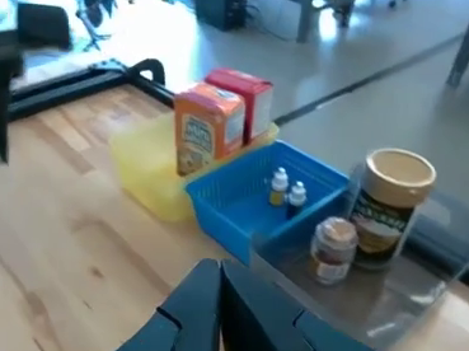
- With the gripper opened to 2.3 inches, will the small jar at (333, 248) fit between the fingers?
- Yep.
